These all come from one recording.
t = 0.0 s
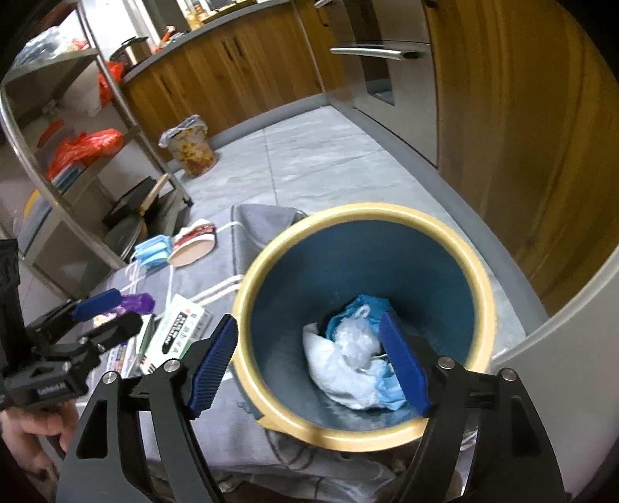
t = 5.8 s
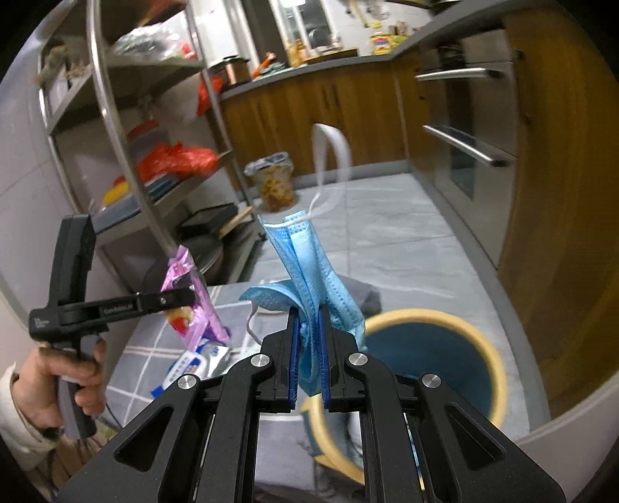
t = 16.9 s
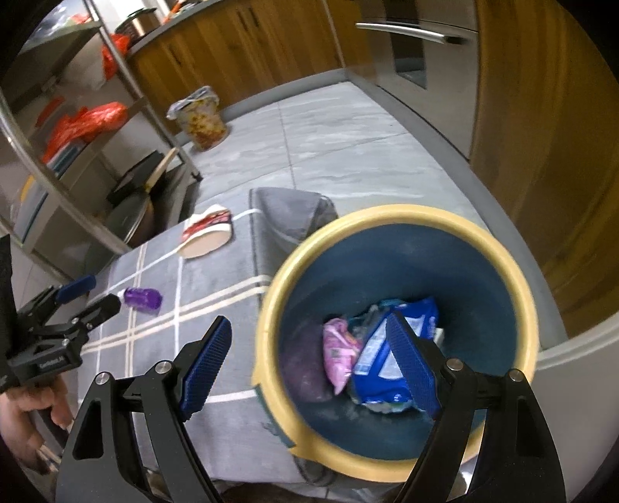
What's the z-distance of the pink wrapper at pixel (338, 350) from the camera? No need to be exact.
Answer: Depth: 311 millimetres.
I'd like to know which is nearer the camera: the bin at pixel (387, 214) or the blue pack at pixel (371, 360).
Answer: The bin sits closer.
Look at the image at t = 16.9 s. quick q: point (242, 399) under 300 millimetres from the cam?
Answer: Yes.
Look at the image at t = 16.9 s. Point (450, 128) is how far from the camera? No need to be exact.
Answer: About 450 millimetres.
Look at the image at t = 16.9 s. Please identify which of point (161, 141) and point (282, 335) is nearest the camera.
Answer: Pretty sure it's point (282, 335).
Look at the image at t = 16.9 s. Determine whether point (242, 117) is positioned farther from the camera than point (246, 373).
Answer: Yes.
